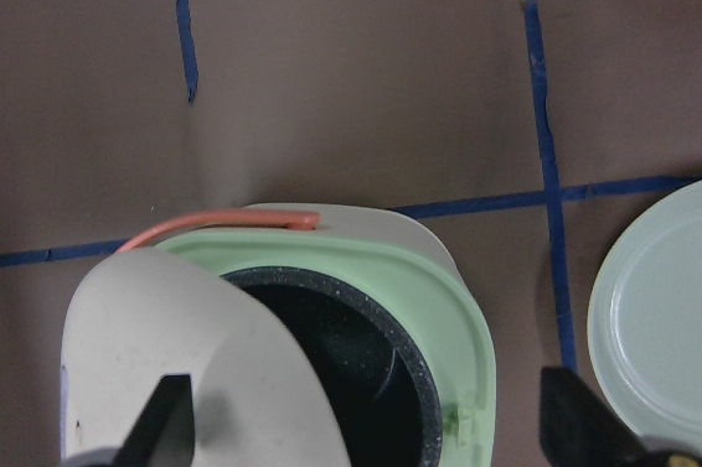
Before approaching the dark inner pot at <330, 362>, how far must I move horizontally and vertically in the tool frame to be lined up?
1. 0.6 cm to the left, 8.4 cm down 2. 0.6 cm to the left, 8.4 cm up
1
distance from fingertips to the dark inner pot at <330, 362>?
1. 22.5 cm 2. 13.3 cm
1
